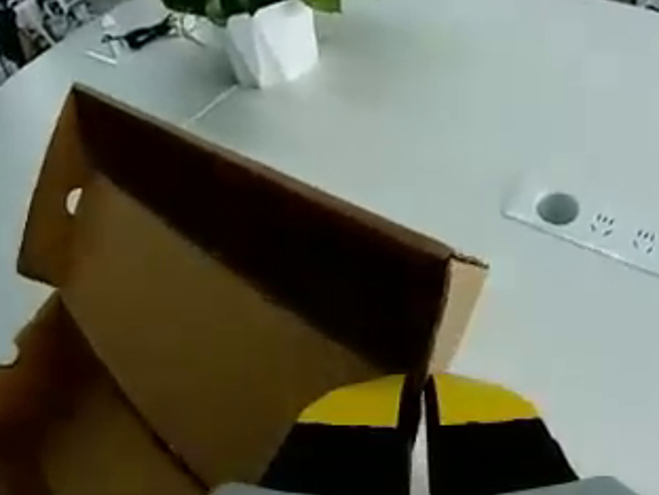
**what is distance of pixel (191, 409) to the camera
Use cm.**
20.0 cm

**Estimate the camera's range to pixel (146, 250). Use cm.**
23.4 cm

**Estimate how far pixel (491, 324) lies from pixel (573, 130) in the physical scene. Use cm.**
26.0 cm

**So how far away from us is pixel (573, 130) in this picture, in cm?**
42.4 cm

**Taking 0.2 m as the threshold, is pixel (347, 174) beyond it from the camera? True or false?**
true

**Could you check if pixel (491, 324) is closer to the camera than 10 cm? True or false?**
false

